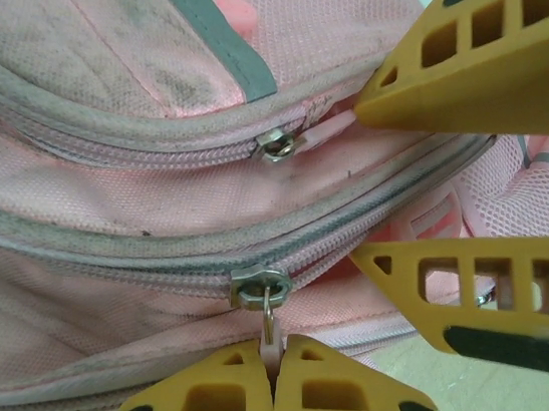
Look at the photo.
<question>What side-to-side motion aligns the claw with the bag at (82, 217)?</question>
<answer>left by 38 mm</answer>
